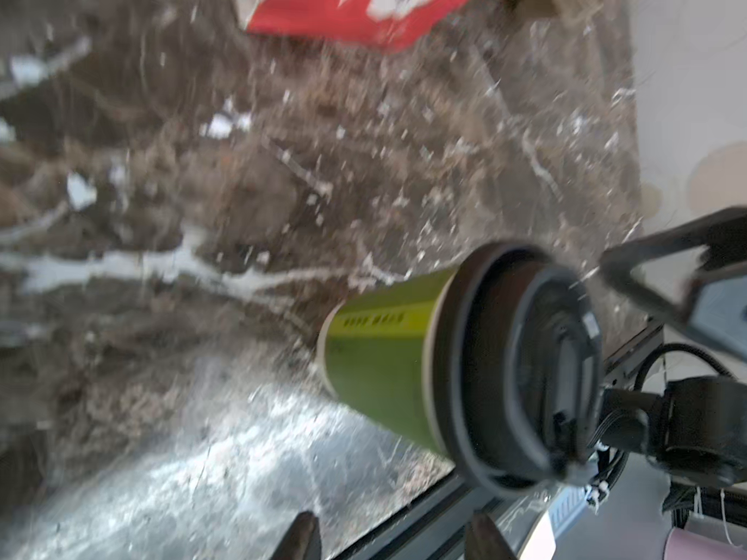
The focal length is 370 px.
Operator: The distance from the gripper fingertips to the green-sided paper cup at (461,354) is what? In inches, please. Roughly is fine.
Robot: 2 in.
